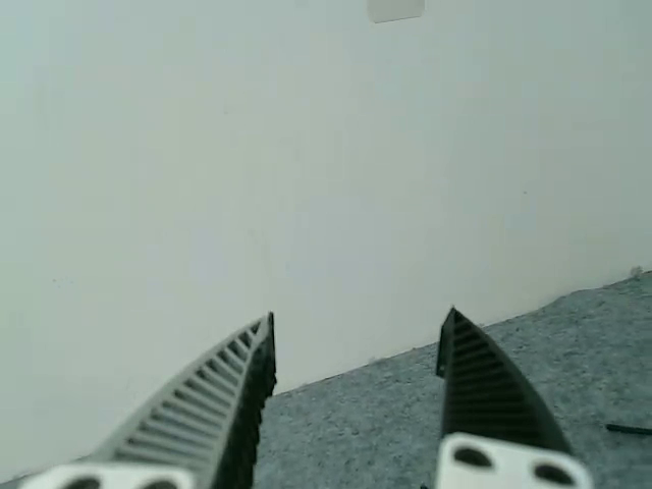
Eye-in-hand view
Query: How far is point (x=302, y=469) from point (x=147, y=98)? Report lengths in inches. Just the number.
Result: 13.7
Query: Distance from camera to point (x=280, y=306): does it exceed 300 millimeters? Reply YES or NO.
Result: YES.
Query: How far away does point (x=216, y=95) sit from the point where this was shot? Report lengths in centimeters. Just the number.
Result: 43.2
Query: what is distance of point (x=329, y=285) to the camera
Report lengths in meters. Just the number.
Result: 0.481
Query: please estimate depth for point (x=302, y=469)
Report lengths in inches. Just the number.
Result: 14.4
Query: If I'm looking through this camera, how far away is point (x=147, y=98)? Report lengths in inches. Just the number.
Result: 16.7
